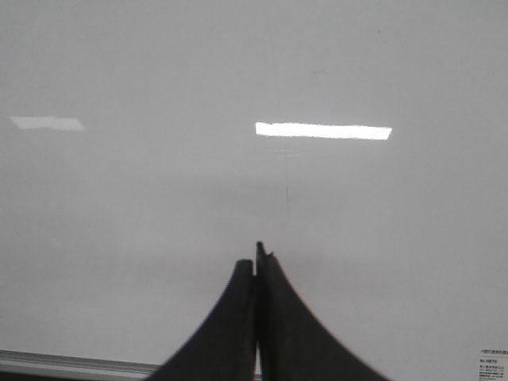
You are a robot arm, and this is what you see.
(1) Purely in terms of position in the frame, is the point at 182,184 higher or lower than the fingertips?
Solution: The point at 182,184 is higher in the frame.
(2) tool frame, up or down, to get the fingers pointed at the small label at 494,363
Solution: The gripper should go down.
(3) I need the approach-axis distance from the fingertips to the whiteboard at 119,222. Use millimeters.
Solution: About 195 millimeters along the axis.
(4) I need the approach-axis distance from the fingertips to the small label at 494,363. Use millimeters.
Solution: About 143 millimeters along the axis.
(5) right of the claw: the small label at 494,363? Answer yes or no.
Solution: Yes.
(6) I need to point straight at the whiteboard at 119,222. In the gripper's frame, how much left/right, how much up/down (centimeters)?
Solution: Shift 11 centimeters to the left and 8 centimeters down.
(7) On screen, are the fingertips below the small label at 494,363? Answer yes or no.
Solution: No.
